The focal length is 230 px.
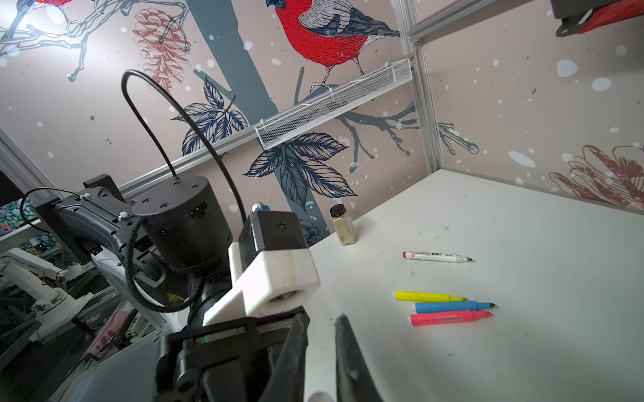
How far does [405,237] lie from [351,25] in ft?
1.887

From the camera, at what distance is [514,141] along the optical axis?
574mm

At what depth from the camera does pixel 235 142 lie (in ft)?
1.963

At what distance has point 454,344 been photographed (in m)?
0.342

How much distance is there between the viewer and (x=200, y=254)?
0.609 ft

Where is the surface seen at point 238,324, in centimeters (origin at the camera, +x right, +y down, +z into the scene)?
(-5.6, 8.1, 15.3)

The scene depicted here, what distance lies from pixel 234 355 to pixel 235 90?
0.610 meters

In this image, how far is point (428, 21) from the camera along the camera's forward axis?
60.0 centimetres

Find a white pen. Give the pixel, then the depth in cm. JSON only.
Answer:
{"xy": [435, 257], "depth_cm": 47.7}

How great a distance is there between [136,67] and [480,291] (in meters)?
0.839

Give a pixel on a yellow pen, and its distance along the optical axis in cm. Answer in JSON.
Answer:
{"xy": [428, 296], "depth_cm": 41.0}

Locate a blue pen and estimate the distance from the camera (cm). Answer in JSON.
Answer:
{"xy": [453, 307], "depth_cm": 37.5}

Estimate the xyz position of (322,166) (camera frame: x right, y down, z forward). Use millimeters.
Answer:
(4, -91, 727)

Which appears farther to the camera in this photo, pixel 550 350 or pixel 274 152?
pixel 274 152

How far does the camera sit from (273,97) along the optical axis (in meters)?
0.633

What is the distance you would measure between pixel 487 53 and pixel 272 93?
54.5cm

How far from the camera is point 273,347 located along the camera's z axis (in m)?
0.149

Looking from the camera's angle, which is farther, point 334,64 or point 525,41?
point 334,64

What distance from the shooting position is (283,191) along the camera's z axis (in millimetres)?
706

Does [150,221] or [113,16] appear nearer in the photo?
[150,221]
